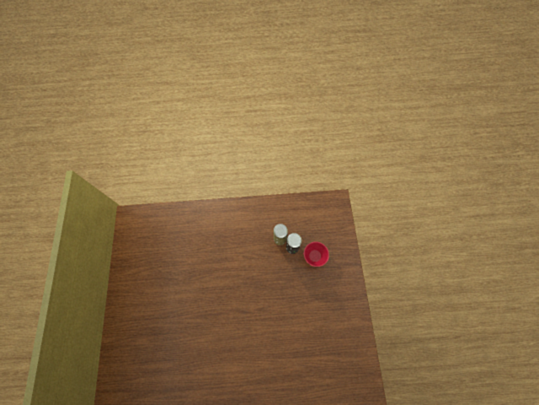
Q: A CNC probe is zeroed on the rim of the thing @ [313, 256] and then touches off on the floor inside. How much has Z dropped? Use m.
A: 0.039 meters
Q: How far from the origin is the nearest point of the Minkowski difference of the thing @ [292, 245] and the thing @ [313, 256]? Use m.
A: 0.020 meters
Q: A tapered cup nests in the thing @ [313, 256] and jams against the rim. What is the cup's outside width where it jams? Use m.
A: 0.091 meters
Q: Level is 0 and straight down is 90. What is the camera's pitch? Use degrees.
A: 69°
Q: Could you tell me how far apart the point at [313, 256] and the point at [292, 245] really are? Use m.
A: 0.158 meters
